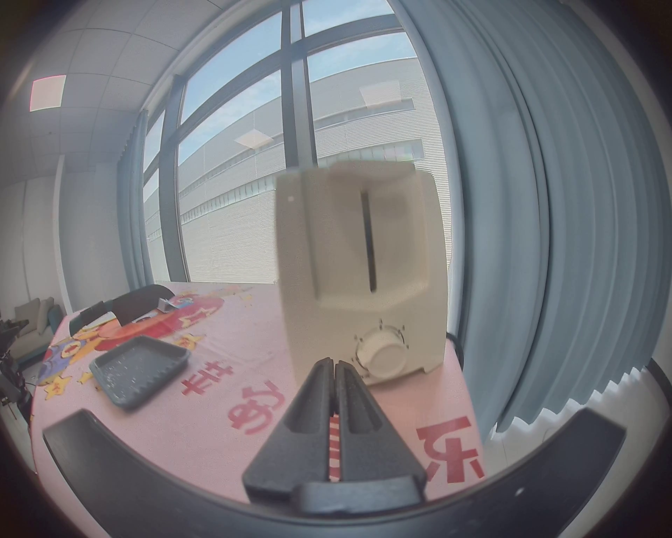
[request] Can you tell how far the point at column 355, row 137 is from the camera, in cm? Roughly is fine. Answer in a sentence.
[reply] The camera is separated from the point at column 355, row 137 by 68 cm.
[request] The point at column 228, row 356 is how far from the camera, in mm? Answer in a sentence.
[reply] The estimated depth of the point at column 228, row 356 from the camera is 177 mm.
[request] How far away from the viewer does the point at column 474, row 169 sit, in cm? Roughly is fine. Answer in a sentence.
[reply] The point at column 474, row 169 is at a depth of 36 cm.
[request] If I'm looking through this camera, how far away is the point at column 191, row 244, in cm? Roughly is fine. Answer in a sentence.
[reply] The point at column 191, row 244 lies at roughly 129 cm from the camera.
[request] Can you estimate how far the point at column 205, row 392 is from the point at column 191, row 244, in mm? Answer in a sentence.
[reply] From the point at column 191, row 244 to the point at column 205, row 392 it is 1640 mm.
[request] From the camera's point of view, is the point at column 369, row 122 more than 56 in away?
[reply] no
